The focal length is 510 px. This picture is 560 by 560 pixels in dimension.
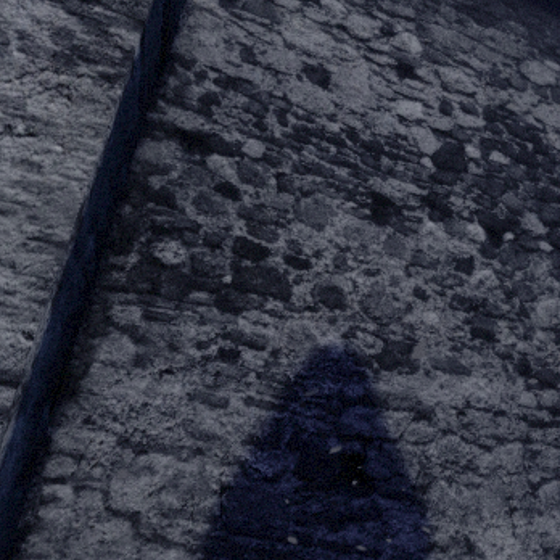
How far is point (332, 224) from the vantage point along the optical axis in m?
3.21

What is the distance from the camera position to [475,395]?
3221mm

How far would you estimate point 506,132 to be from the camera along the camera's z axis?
12.3 ft

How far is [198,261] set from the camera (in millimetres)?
2953

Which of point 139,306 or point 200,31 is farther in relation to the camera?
point 200,31

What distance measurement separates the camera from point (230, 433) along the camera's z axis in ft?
9.24

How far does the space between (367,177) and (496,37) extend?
1.86 meters

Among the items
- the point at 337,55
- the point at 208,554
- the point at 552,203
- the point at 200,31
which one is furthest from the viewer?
the point at 552,203

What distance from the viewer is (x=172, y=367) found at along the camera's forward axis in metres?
2.81

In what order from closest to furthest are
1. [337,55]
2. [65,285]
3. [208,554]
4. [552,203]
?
[65,285] → [208,554] → [337,55] → [552,203]

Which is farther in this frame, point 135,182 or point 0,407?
point 135,182

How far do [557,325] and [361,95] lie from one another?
2149mm

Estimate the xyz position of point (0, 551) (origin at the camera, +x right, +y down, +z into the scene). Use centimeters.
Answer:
(-106, 104, 223)

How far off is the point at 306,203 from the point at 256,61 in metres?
1.00

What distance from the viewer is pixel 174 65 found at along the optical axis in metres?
3.15

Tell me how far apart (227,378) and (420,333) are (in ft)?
4.03

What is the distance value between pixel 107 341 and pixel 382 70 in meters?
2.54

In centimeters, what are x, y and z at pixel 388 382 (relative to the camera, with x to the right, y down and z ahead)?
(67, 61, 309)

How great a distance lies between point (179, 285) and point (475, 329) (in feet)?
6.26

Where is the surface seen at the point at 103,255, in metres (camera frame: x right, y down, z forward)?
(-0.91, -0.14, 2.84)

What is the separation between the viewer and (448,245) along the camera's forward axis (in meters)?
3.39

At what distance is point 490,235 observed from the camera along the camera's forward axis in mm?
3501
